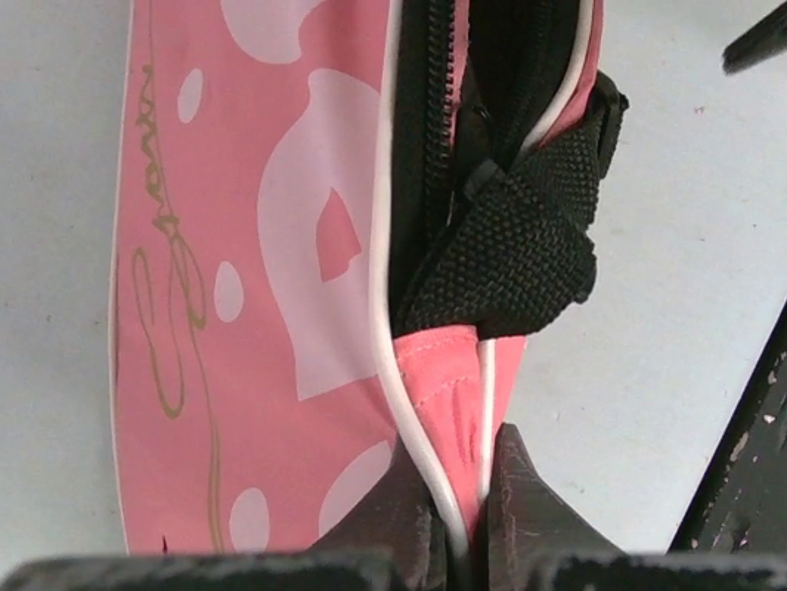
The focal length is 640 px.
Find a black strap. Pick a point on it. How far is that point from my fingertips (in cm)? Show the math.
Where the fingertips would meet: at (473, 431), depth ≈ 14.9 cm
Black strap: at (508, 269), depth ≈ 9.4 cm
Ahead = object depth − fingertip depth = 9.4 − 14.9 = -5.5 cm
Right of the fingertips ≈ 0.6 cm
Down from the fingertips ≈ -3.0 cm
Straight-line distance = √(ahead² + right² + down²) = √((-5.5)² + 0.6² + (-3.0)²) = 6.3 cm
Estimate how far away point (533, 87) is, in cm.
11.0
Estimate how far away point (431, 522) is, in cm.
8.8
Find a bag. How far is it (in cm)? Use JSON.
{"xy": [330, 368], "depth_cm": 16.2}
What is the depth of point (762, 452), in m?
0.276
